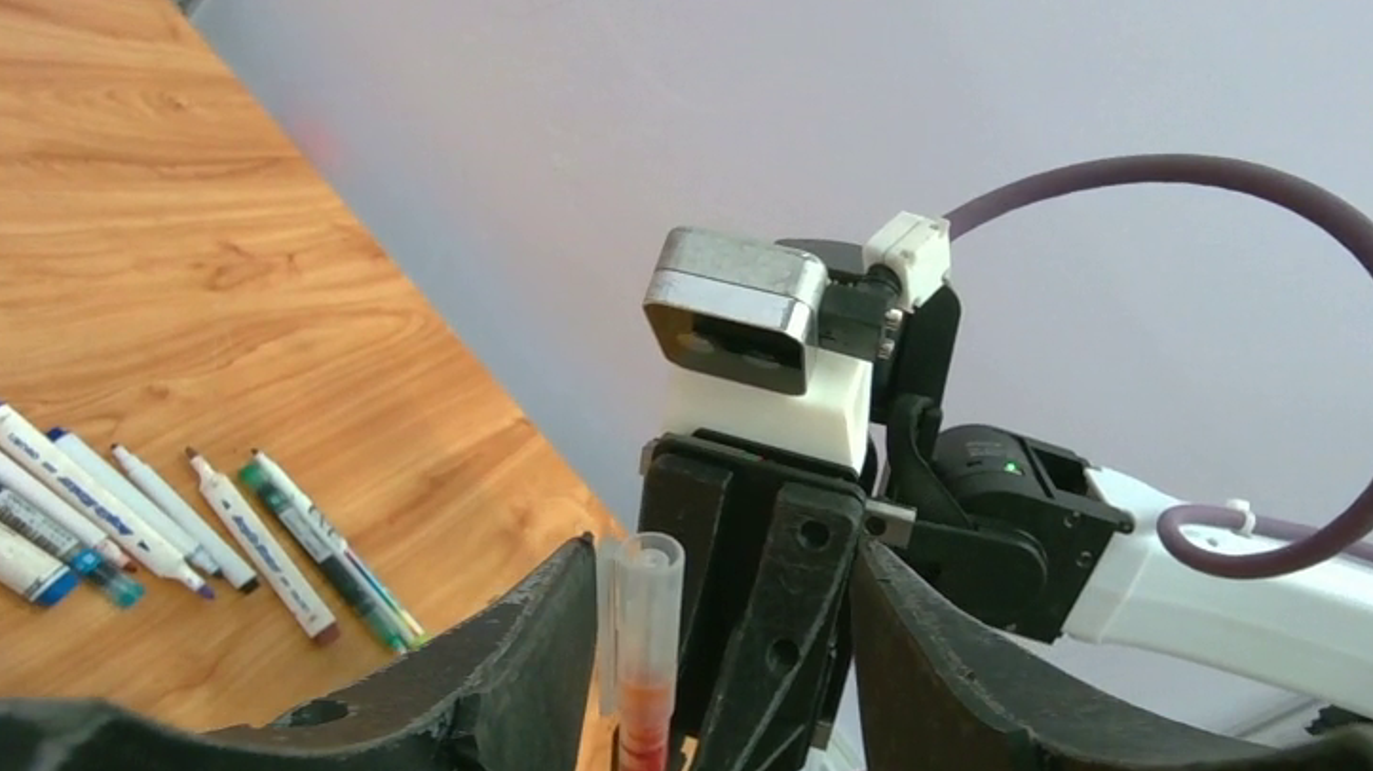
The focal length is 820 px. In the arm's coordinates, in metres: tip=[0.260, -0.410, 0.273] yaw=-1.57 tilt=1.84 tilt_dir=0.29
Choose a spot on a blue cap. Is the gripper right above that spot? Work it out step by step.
Blue cap: pixel (63, 585)
Spot straight below the gripper: below the picture
Error right in the picture ≈ -0.093 m
Error up in the picture ≈ 0.117 m
Picture right, in the arm's axes = (cos(yaw), sin(yaw)) = (cos(-1.57), sin(-1.57)) = (0.001, -1.000)
Picture up, in the arm's axes = (-sin(yaw), cos(yaw)) = (1.000, 0.001)
Move = error right * picture right + error up * picture up = -0.093 * (0.001, -1.000) + 0.117 * (1.000, 0.001) = (0.117, 0.093) m
New position = tip + move = (0.260, -0.410) + (0.117, 0.093) = (0.377, -0.317) m
Length of the move = sqrt(0.117^2 + 0.093^2) = 0.149 m
Lined up (within 0.02 m)? 0.149 >= 0.02, so no
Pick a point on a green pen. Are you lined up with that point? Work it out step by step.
Green pen: pixel (359, 597)
Spot straight below the gripper: below the picture
Error right in the picture ≈ 0.000 m
Error up in the picture ≈ 0.203 m
Picture right, in the arm's axes = (cos(yaw), sin(yaw)) = (cos(-1.57), sin(-1.57)) = (0.001, -1.000)
Picture up, in the arm's axes = (-sin(yaw), cos(yaw)) = (1.000, 0.001)
Move = error right * picture right + error up * picture up = 0.000 * (0.001, -1.000) + 0.203 * (1.000, 0.001) = (0.203, 0.000) m
New position = tip + move = (0.260, -0.410) + (0.203, 0.000) = (0.463, -0.410) m
Length of the move = sqrt(0.203^2 + 0.000^2) = 0.203 m
Lined up (within 0.02 m)? 0.203 >= 0.02, so no
